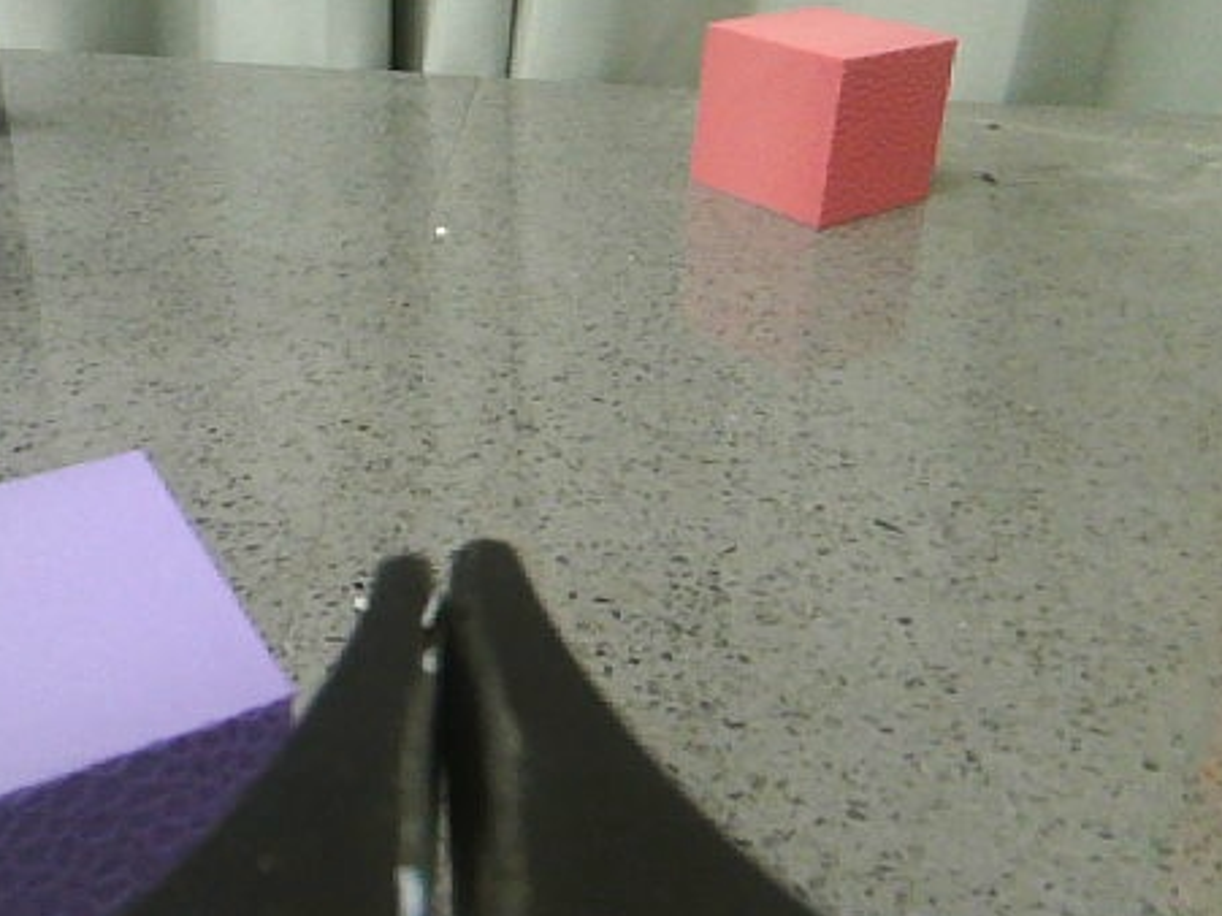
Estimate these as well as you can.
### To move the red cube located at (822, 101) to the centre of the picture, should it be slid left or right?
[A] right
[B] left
B

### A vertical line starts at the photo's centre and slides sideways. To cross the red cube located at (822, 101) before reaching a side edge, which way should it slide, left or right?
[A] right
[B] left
A

